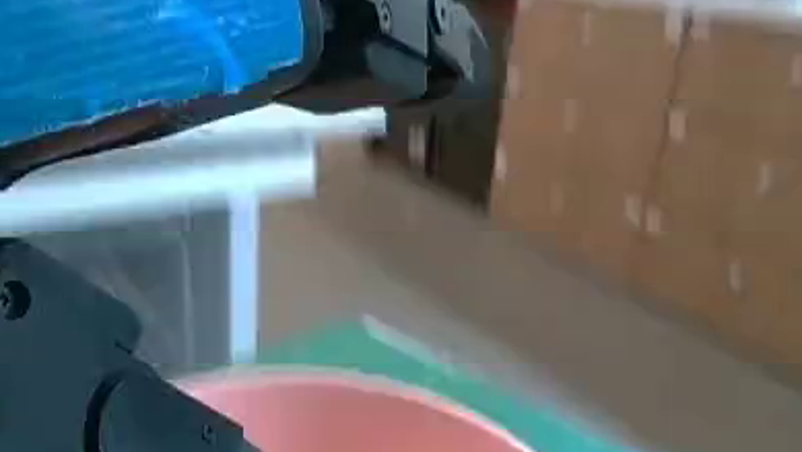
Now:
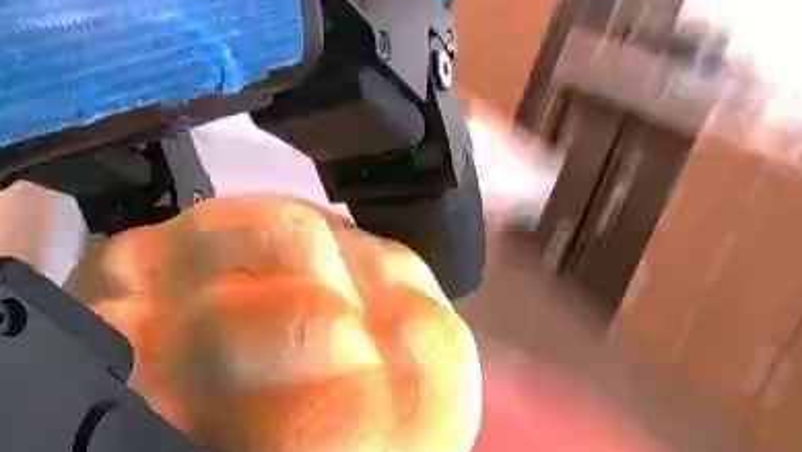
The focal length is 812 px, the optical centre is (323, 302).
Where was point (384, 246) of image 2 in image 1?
moved
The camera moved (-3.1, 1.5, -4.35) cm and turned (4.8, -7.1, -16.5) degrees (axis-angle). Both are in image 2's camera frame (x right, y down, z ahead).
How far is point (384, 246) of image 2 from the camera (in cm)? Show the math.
Match in image 1: it moved, so can't triangulate
Depth ≈ 14.1 cm
